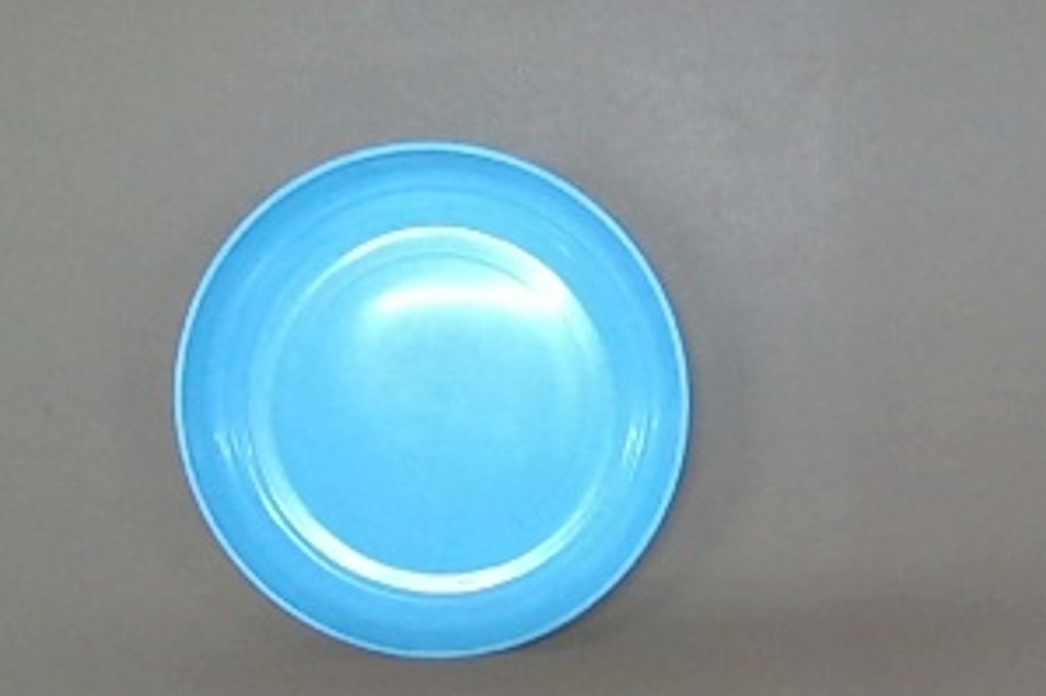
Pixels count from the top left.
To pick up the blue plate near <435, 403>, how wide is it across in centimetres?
In reality, the blue plate near <435, 403> is 20.0 centimetres wide.
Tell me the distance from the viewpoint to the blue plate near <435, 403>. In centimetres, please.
Relative to the camera, the blue plate near <435, 403> sits at a depth of 54.1 centimetres.
